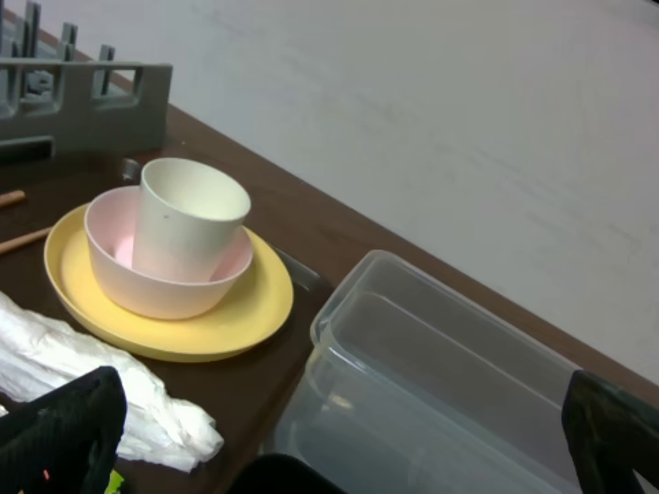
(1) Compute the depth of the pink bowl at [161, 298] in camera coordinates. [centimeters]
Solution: 29
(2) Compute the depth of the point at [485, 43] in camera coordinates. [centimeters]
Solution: 51
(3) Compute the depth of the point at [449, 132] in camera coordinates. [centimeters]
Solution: 56
